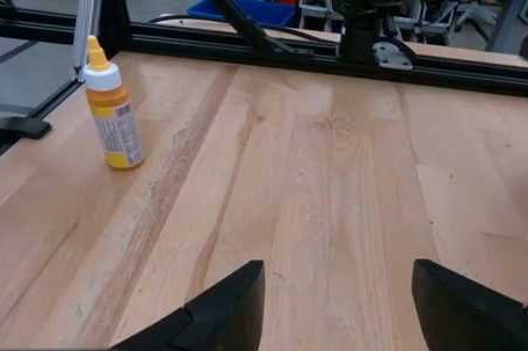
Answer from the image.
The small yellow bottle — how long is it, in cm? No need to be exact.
12 cm
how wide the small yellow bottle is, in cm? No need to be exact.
3 cm
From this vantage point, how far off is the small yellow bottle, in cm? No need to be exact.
31 cm
